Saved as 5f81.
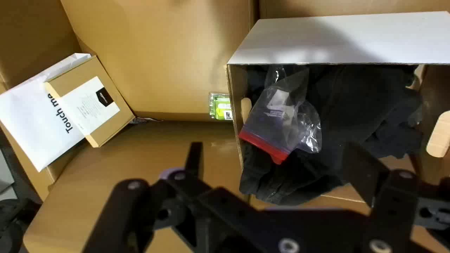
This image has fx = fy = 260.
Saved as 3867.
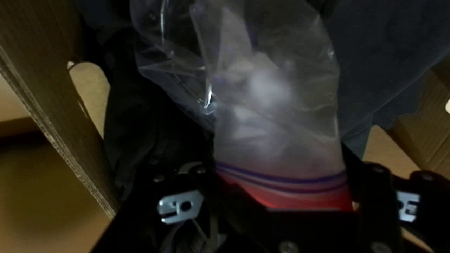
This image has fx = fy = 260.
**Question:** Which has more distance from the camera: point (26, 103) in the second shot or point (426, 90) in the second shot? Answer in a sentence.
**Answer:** In terms of distance to the camera, between point (426, 90) in the second shot and point (26, 103) in the second shot the larger belongs to point (426, 90) in the second shot.

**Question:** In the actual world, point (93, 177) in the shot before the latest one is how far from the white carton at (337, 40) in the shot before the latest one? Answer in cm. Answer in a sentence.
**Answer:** Point (93, 177) in the shot before the latest one and the white carton at (337, 40) in the shot before the latest one are 70.8 centimetres apart.

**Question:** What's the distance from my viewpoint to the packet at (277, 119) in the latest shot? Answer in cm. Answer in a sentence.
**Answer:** The camera sees the packet at (277, 119) in the latest shot at a depth of 15.2 centimetres.

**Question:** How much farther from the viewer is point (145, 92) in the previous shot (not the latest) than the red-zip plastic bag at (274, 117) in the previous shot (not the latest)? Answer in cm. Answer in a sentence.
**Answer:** Point (145, 92) in the previous shot (not the latest) is farther from the camera than the red-zip plastic bag at (274, 117) in the previous shot (not the latest) by 39.0 centimetres.

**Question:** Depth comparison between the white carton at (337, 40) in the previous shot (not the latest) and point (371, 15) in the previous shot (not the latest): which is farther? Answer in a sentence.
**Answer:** Comparing how far the white carton at (337, 40) in the previous shot (not the latest) and point (371, 15) in the previous shot (not the latest) are from the camera, the farther is point (371, 15) in the previous shot (not the latest).

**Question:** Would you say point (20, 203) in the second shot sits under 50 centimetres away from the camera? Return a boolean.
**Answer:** true

